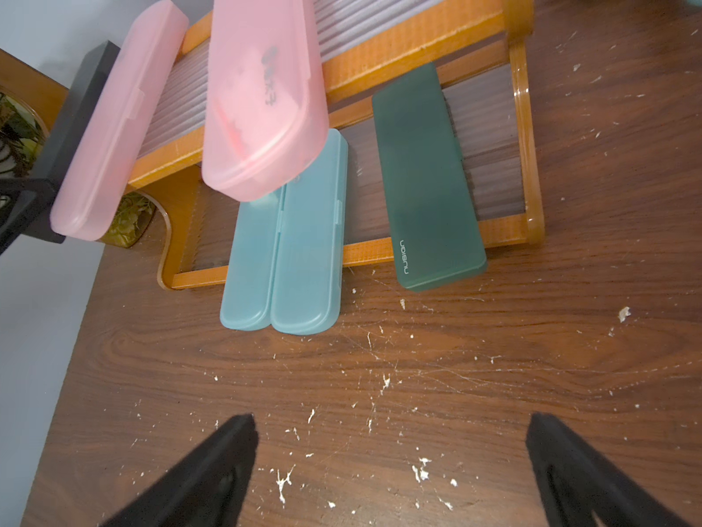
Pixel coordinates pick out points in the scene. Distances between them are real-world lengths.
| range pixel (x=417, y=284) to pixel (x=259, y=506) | 269 mm. |
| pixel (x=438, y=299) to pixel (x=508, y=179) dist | 111 mm. |
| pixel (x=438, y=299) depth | 256 mm. |
